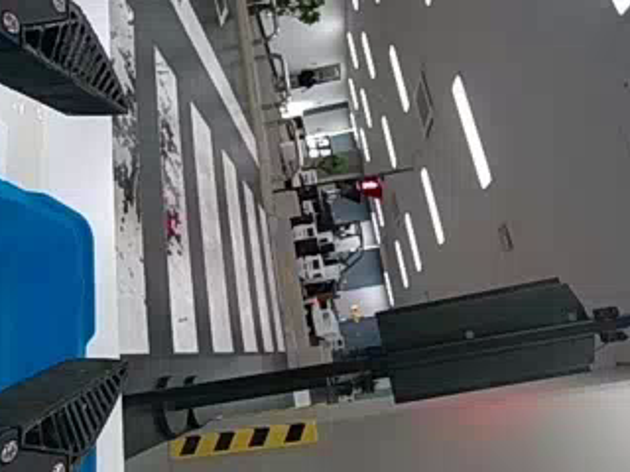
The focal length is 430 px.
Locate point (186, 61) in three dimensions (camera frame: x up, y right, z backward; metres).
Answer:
(1.616, -1.199, -3.865)

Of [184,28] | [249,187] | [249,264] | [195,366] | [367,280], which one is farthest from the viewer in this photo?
[367,280]

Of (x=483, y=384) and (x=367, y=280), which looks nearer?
(x=483, y=384)

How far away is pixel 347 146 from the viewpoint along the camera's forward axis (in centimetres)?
842.1

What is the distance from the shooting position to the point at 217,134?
14.949 feet

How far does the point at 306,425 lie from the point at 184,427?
28.48 inches

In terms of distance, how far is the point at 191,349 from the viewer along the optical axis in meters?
2.764

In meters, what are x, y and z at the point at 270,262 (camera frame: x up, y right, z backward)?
(-0.406, -0.689, -6.510)

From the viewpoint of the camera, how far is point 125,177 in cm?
223.8

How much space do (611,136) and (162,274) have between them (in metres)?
2.698

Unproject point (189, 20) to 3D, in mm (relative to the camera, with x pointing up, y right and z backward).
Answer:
(2213, -1286, -4270)

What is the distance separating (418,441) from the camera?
6.869 ft

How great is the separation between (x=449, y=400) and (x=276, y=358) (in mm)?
3590

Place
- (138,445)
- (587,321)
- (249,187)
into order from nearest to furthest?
(587,321), (138,445), (249,187)

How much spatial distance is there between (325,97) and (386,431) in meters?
7.056

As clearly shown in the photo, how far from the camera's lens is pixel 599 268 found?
113.25 inches

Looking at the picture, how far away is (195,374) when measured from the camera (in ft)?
8.985

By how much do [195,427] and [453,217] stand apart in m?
4.533

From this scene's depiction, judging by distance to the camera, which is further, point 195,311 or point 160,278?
point 195,311

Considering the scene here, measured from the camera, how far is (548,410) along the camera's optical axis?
209.1 cm

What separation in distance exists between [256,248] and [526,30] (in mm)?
3654

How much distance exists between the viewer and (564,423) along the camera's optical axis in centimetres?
206.9

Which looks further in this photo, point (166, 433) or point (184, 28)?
point (184, 28)
